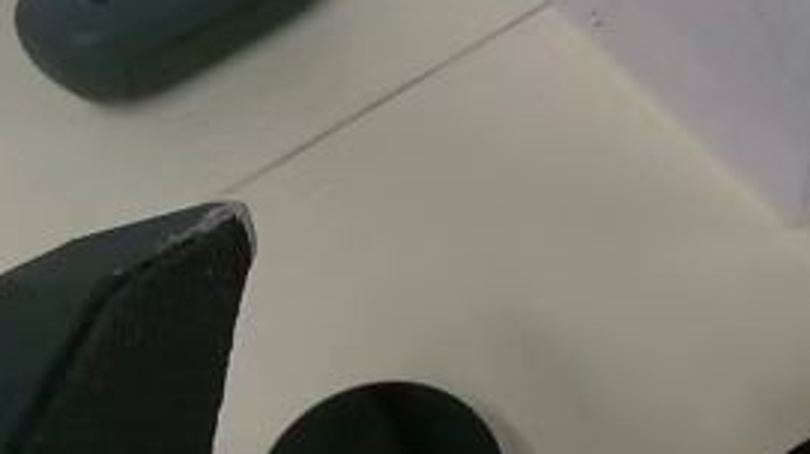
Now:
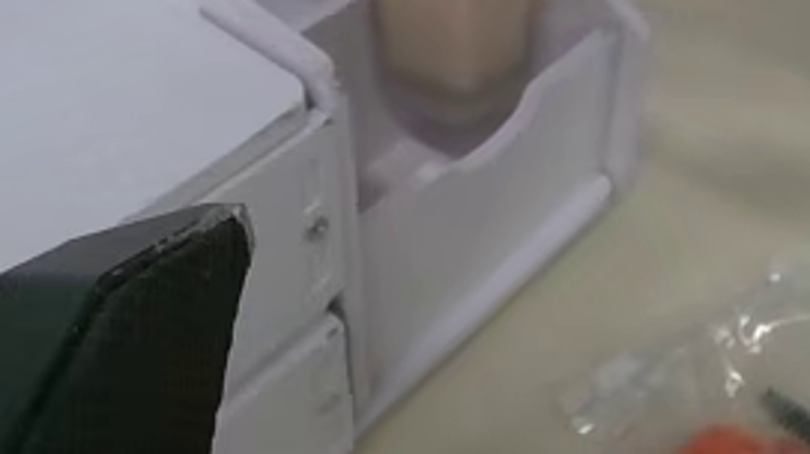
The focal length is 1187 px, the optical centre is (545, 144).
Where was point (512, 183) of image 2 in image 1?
out of view
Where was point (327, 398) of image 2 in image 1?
out of view
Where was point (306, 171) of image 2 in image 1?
out of view
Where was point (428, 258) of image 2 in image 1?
out of view
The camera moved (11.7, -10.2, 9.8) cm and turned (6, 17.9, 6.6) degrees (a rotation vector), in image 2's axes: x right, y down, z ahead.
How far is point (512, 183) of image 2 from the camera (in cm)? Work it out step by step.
Same point in image 1: out of view, so can't triangulate
Estimated depth ~ 30.5 cm
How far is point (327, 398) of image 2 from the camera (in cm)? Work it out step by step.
Same point in image 1: out of view, so can't triangulate
Estimated depth ~ 25.9 cm
